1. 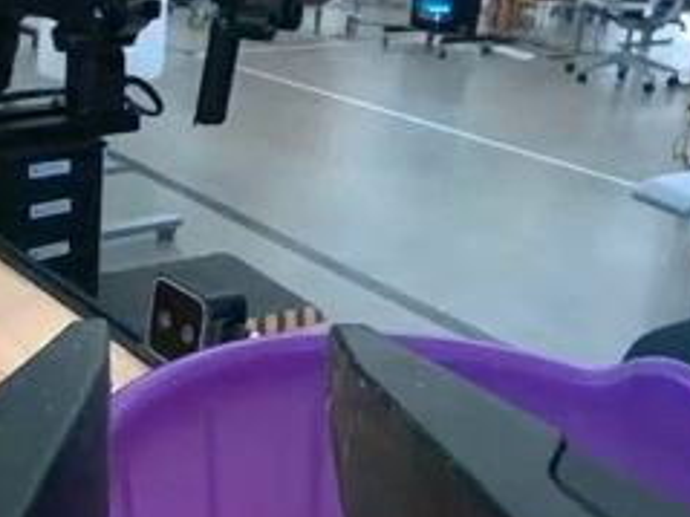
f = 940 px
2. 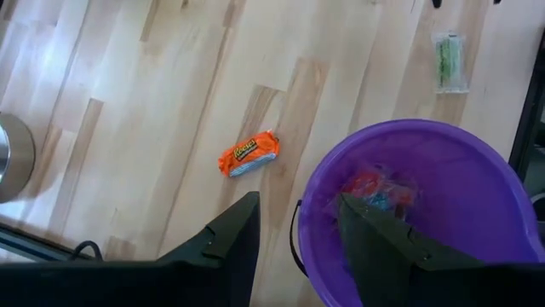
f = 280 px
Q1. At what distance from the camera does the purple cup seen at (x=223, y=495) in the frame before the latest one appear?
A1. 0.25 m

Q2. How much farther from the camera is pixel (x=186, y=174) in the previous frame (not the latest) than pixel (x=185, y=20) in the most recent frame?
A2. 3.32 m

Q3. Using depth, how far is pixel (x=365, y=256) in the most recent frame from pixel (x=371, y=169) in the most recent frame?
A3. 0.22 m

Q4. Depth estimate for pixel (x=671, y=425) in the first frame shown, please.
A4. 0.24 m

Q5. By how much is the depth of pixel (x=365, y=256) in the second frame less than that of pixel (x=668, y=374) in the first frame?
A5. 0.16 m

